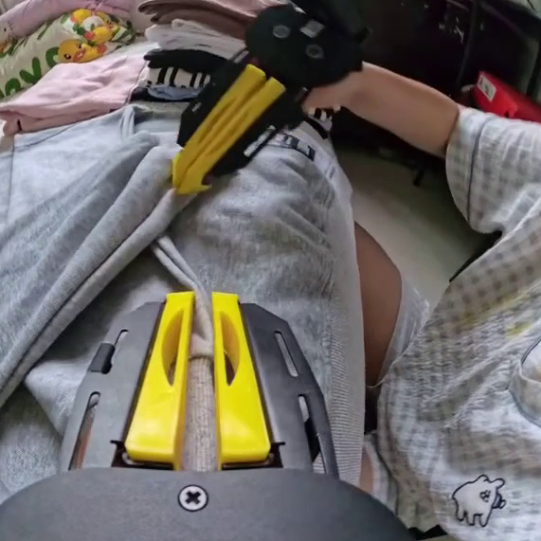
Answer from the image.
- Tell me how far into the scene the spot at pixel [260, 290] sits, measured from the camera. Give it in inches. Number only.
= 12.2
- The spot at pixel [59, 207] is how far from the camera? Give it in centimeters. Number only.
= 36.5
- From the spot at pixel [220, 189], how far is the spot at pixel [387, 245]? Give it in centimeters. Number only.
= 138.4
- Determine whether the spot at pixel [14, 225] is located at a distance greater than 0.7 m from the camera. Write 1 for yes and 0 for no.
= 0
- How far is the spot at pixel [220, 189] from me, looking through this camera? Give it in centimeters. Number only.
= 40.2
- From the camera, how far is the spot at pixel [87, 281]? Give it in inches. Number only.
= 10.1
